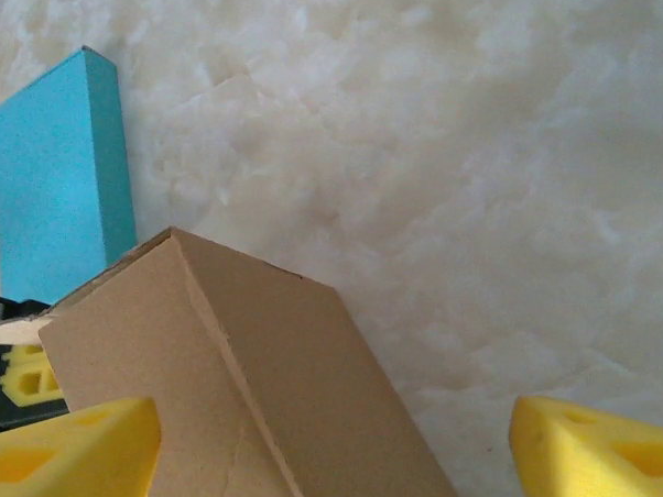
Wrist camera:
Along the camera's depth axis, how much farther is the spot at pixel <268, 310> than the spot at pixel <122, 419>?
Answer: approx. 6.9 cm
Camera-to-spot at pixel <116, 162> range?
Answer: approx. 33.9 cm
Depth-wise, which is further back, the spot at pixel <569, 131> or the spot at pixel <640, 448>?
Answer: the spot at pixel <569, 131>
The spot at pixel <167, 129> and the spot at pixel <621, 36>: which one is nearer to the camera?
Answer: the spot at pixel <621, 36>
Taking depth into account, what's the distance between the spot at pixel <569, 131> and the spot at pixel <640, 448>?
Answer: approx. 18.5 cm
